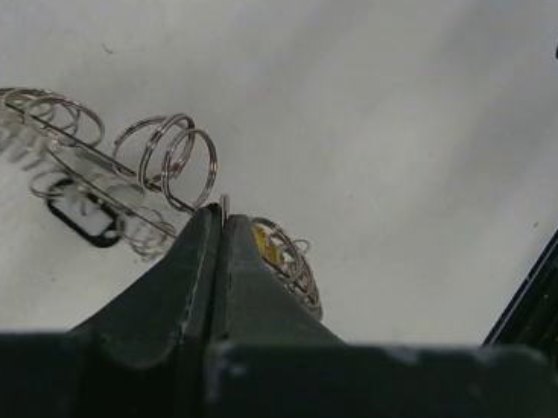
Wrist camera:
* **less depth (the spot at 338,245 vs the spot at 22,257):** The spot at 22,257
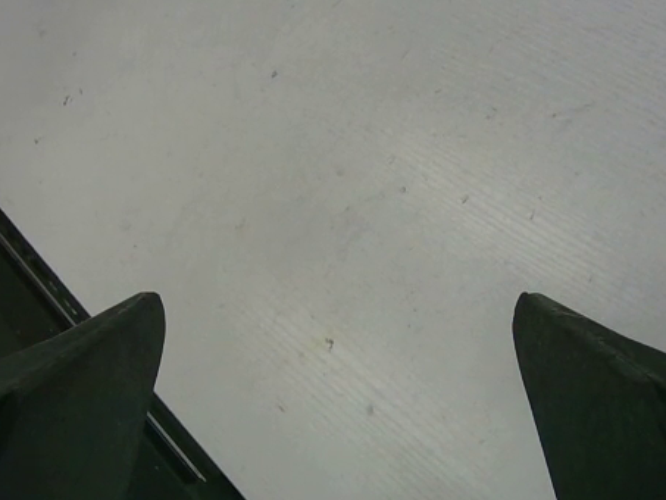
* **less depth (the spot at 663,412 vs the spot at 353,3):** The spot at 663,412
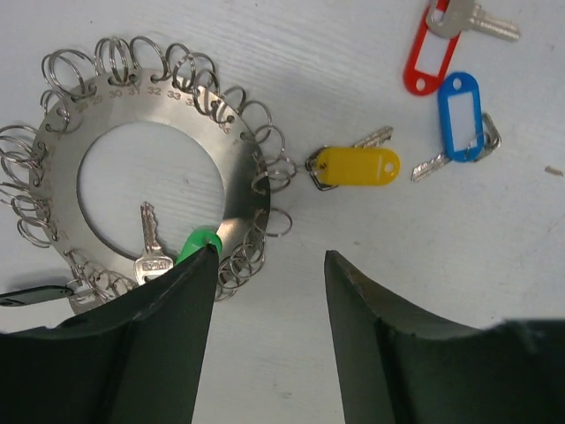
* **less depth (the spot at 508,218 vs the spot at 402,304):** The spot at 402,304
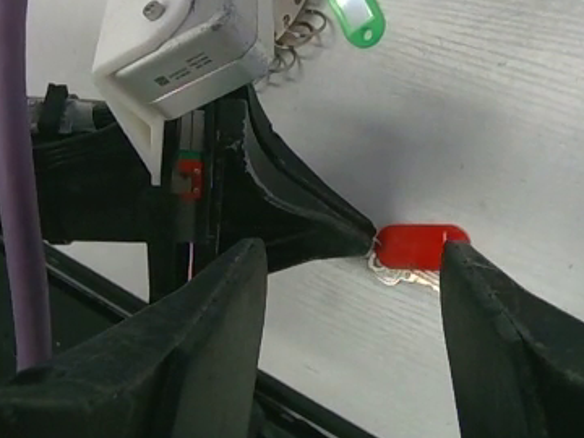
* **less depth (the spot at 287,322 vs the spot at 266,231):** The spot at 266,231
